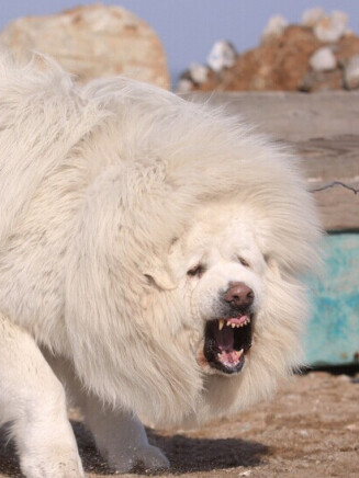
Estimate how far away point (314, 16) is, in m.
14.828
